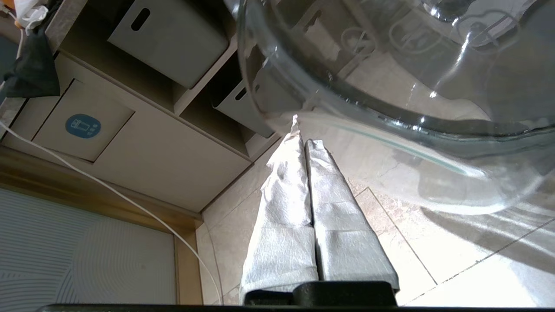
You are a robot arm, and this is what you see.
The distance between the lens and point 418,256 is 710 millimeters.
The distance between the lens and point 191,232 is 1531 millimeters.
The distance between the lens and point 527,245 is 580 millimeters.
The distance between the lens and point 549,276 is 543 millimeters.
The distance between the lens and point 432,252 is 691 millimeters.
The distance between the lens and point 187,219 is 1532 millimeters.
